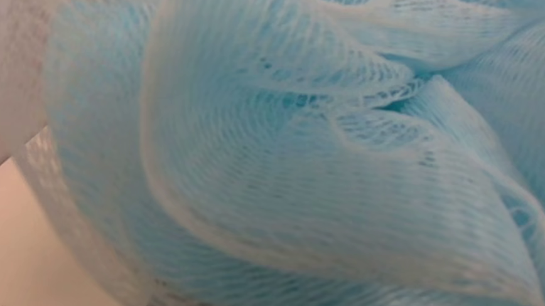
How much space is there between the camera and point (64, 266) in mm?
193

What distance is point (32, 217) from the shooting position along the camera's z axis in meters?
0.203

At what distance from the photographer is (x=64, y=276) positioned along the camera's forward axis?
19.2cm

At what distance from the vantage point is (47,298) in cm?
19.0

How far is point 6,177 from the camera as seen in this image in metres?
0.212

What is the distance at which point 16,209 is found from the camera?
8.10 inches

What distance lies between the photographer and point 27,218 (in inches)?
8.01

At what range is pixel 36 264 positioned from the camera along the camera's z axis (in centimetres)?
19.6
